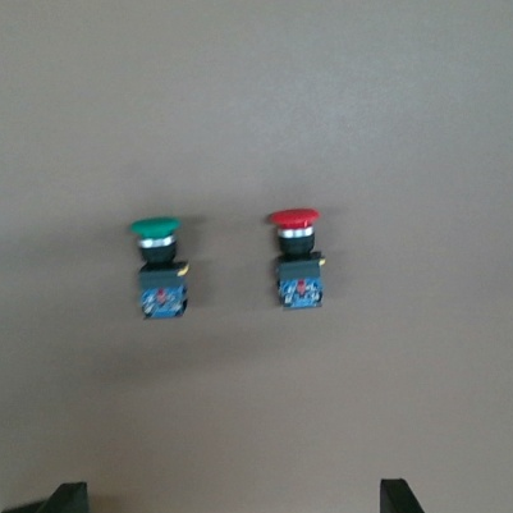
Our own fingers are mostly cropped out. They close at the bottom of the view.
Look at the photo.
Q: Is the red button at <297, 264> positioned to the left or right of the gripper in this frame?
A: Right
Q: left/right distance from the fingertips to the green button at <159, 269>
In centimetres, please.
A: 7.3cm to the left
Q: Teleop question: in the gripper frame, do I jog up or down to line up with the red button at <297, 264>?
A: Up
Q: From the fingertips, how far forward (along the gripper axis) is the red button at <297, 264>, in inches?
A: 9.4in
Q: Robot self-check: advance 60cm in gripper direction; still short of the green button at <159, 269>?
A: No
